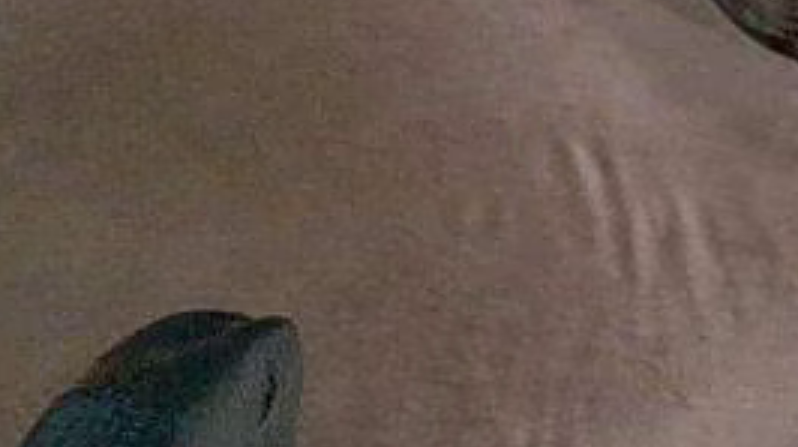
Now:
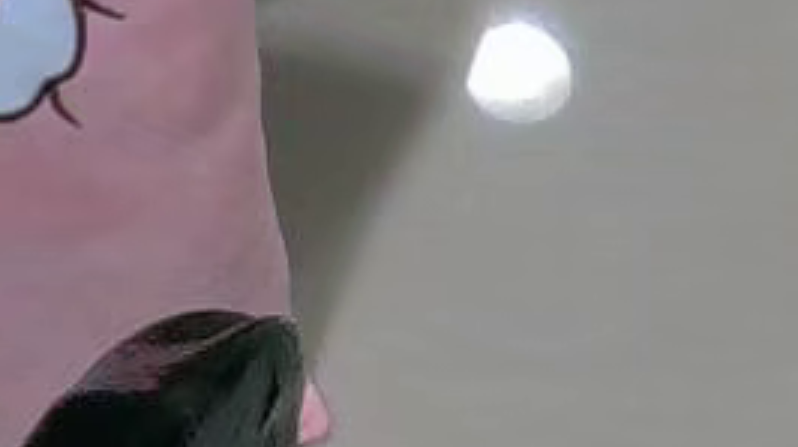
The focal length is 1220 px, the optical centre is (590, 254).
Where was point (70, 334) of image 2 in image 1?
out of view
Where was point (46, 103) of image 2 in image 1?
out of view
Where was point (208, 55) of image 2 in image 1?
out of view
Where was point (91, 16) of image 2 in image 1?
out of view
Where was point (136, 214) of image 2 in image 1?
out of view
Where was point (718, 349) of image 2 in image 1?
out of view
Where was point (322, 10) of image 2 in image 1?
out of view
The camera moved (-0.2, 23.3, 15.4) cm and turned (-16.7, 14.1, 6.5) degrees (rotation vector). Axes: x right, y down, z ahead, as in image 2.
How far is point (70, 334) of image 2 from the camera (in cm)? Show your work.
Same point in image 1: out of view, so can't triangulate
Depth ≈ 43.0 cm
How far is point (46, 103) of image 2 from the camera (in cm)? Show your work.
Same point in image 1: out of view, so can't triangulate
Depth ≈ 35.3 cm
